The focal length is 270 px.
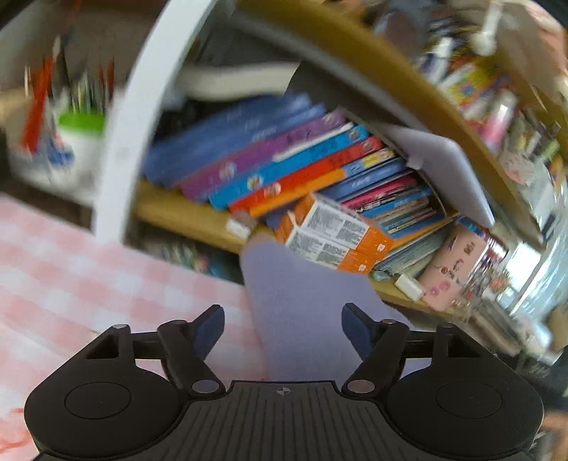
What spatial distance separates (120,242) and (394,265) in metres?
0.427

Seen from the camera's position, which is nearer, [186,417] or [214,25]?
[186,417]

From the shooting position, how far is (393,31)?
0.221 meters

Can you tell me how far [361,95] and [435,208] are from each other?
9.18 inches

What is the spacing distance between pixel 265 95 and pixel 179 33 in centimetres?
14.6

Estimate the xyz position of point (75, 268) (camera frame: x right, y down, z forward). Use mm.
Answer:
(-192, 21, 187)

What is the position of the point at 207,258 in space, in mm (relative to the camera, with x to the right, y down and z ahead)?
(-105, 19, 349)

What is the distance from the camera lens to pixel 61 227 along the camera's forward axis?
212 mm

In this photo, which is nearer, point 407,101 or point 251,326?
point 251,326

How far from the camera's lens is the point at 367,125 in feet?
1.076

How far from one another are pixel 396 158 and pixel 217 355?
35.2cm

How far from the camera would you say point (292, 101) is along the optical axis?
0.991 feet

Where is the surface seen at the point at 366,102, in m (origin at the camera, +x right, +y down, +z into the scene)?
(0.130, -0.226, 0.362)

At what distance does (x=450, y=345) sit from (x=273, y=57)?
0.433 metres

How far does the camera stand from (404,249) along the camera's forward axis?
439 millimetres

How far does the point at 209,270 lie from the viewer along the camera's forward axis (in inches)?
13.64

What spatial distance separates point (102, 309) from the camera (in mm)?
174

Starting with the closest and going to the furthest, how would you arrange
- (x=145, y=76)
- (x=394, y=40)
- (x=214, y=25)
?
1. (x=145, y=76)
2. (x=394, y=40)
3. (x=214, y=25)

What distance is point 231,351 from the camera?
212mm

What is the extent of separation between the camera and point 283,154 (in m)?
0.327

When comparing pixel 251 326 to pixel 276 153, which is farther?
pixel 276 153

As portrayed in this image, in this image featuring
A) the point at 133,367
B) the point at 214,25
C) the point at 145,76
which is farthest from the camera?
the point at 214,25

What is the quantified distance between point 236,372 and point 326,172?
0.272 m
